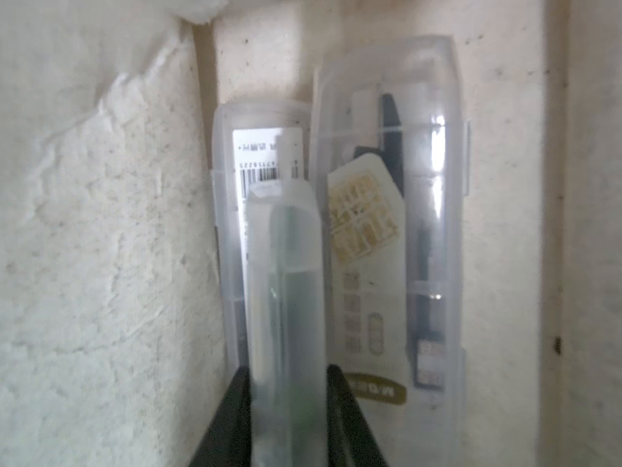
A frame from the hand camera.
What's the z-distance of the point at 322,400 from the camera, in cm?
Close to 8.3cm.
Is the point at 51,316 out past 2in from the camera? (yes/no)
Yes.
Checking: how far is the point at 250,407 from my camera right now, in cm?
8.2cm.
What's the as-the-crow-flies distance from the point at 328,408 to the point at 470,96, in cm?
Roughly 9.3cm in a straight line.
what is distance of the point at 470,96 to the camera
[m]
The camera is 0.099m from the point at 470,96.
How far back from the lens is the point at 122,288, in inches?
About 3.4in.
